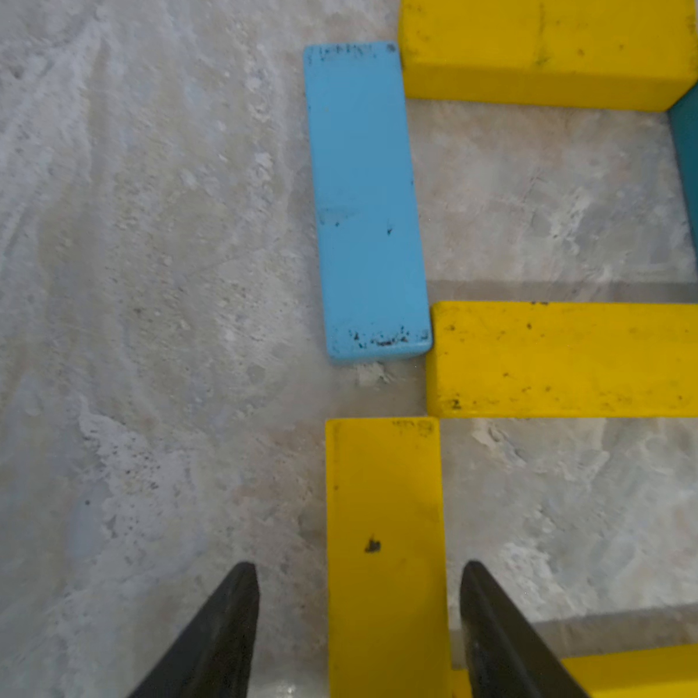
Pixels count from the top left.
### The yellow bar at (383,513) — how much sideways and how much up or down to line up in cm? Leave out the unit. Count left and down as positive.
[-0.6, -0.9]

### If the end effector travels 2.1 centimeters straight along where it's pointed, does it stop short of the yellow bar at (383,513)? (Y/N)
N

